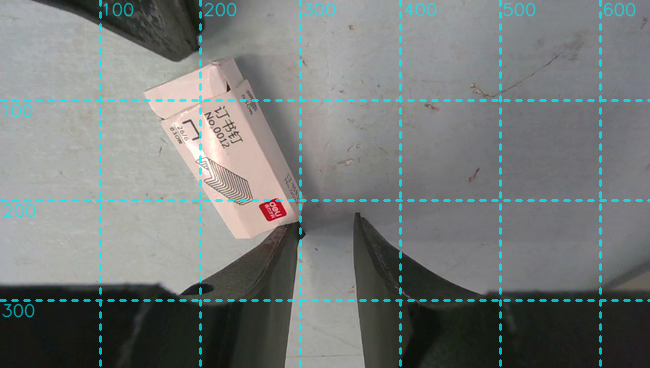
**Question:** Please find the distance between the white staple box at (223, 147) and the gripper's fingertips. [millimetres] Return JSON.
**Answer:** {"result_mm": 58}

